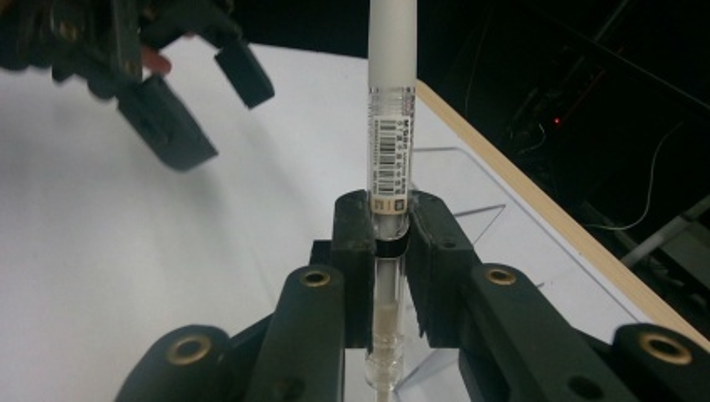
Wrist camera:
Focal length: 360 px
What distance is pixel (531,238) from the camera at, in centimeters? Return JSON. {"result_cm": 35.7}
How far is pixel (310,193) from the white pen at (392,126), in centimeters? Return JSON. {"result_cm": 21.2}
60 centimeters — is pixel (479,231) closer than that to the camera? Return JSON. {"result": true}
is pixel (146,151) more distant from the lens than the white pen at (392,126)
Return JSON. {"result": true}
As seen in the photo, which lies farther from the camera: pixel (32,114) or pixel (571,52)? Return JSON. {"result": "pixel (571,52)"}
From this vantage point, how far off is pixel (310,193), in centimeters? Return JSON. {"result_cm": 29.3}
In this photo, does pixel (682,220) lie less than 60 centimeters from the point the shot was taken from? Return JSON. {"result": false}
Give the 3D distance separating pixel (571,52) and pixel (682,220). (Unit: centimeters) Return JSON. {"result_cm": 67.5}
